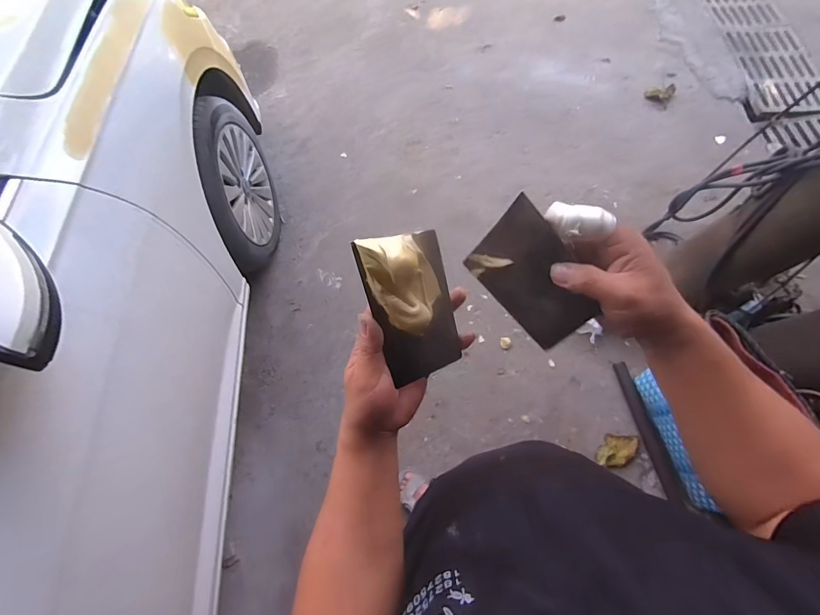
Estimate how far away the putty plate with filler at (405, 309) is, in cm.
31.7
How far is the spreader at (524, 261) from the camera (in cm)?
32.7
